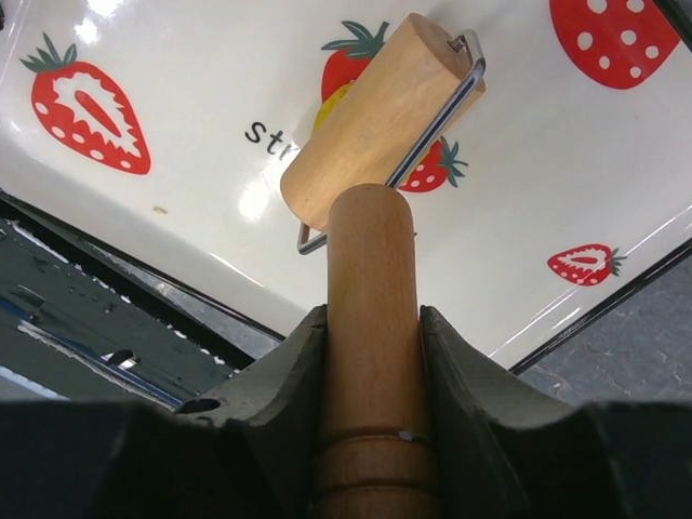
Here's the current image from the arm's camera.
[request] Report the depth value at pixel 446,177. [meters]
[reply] 0.246 m.
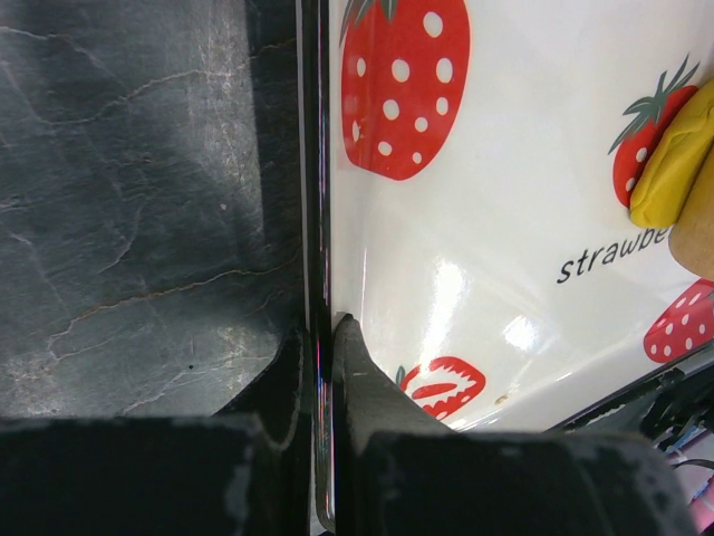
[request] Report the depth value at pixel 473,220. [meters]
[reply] 0.165 m.
